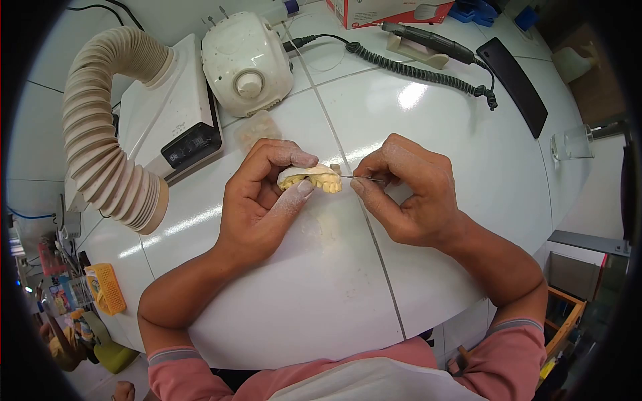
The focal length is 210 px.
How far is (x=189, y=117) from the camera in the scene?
0.626 ft

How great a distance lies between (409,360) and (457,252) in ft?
0.532

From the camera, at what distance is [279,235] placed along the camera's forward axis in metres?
0.186

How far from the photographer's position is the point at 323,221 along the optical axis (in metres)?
0.249

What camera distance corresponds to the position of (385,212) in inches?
7.11

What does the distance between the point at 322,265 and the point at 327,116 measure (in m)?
0.188

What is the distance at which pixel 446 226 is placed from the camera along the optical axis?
0.169 metres

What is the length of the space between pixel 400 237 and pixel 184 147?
0.256 m

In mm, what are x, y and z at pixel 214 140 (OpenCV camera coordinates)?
(-130, -64, 216)

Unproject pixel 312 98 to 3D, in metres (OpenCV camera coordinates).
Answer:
(-0.014, -0.126, 0.249)

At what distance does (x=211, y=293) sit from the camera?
0.768ft

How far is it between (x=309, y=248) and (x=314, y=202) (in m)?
0.058

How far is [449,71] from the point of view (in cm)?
23.0

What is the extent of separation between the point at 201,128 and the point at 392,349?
0.395 m

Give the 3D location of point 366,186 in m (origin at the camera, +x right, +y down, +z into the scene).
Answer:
(0.040, -0.008, 0.189)

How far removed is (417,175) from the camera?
15.2 centimetres

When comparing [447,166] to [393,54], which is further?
[393,54]

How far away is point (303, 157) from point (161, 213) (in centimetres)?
14.4

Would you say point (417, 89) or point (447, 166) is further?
point (417, 89)

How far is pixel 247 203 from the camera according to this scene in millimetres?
180
